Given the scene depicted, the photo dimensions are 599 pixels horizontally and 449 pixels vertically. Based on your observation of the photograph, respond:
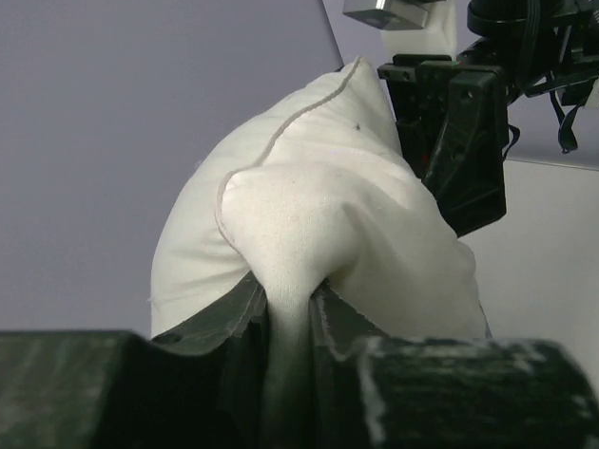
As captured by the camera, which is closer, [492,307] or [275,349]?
[275,349]

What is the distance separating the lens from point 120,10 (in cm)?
51.7

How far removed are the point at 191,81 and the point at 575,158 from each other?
2.543 ft

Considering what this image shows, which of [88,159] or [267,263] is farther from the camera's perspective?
[88,159]

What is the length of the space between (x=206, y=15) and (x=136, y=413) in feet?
2.33

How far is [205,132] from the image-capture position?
26.82 inches

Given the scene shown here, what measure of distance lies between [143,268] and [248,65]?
42.7 cm

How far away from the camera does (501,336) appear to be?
0.59 metres

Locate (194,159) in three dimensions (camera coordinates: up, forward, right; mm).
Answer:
(120, 677, -191)

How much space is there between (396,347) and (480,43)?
27.9 centimetres

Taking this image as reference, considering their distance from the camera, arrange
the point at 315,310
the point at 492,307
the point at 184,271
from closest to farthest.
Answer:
the point at 315,310
the point at 184,271
the point at 492,307

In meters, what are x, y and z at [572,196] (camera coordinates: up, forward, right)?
(0.053, 0.696, 0.525)

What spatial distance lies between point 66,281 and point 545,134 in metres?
0.93

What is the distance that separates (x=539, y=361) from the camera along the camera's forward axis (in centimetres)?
3.3

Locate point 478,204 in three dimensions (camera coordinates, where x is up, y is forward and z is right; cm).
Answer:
(1.3, 23.2, 11.3)

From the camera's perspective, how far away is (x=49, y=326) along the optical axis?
555mm

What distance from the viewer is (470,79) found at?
197mm

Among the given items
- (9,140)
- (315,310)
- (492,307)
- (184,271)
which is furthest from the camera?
(492,307)

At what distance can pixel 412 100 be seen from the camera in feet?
0.83

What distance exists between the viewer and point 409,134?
26.6cm

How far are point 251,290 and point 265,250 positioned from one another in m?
0.01

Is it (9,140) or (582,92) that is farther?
(9,140)

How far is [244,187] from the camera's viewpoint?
12.8 centimetres
